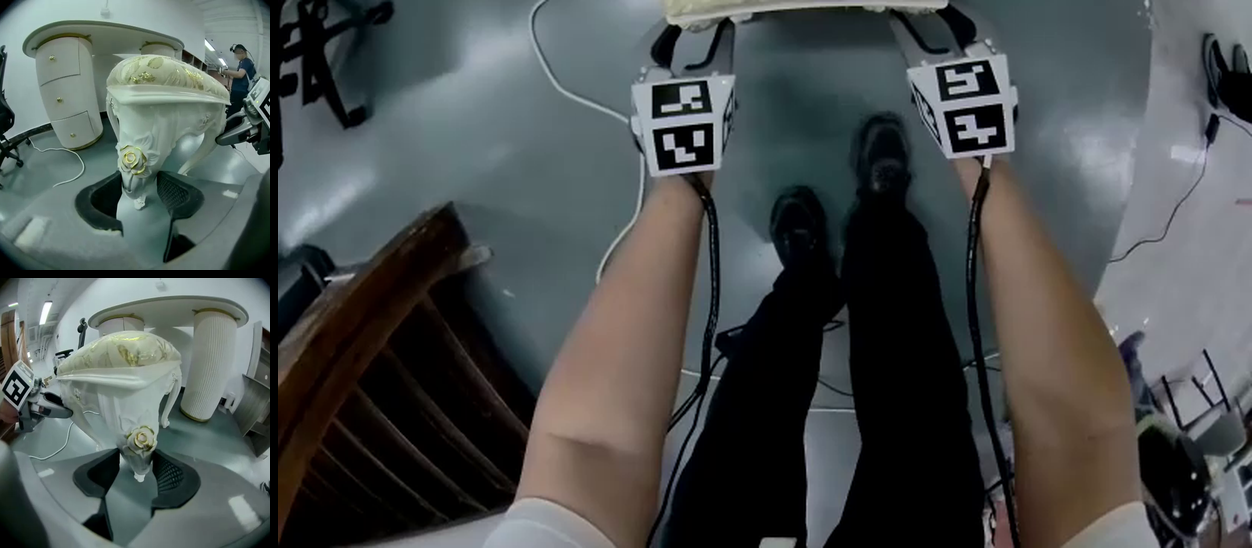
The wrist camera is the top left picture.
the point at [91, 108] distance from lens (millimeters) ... 490
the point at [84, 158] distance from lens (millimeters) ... 483
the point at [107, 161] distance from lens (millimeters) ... 472
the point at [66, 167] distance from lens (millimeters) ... 412
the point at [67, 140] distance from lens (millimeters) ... 454
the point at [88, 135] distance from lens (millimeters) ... 525
